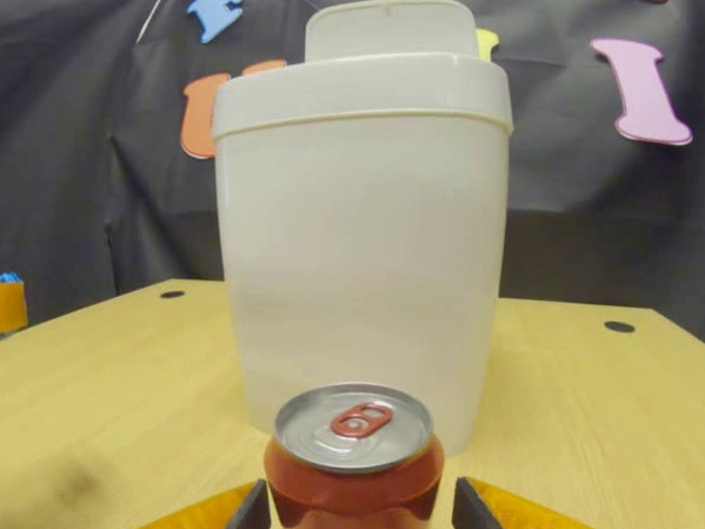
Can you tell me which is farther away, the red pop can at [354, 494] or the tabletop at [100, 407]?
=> The tabletop
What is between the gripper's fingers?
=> A red drink can
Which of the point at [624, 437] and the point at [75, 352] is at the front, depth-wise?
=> The point at [624, 437]
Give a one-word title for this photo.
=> Grasp
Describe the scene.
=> A red can with a silver top sits between the orange and black fingers of a gripper, in front of a tall white plastic container with a lid. They are on a light wood table. Behind it hangs a dark, wrinkled covering with colorful cut-out letters on it.
